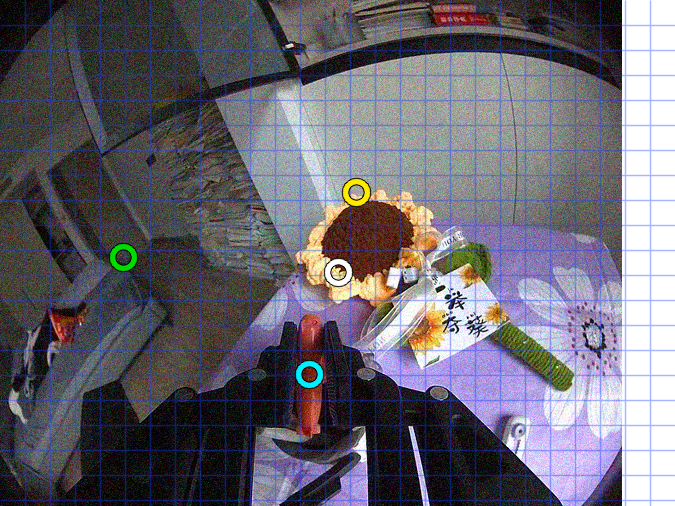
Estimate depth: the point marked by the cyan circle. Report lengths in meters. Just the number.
0.112

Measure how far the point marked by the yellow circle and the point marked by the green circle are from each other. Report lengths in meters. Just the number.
3.553

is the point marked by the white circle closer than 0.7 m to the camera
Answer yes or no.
yes

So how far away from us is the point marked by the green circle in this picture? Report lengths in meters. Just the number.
2.755

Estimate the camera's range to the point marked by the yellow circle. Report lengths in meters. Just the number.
0.655

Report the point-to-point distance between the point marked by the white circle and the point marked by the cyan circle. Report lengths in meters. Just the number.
0.206

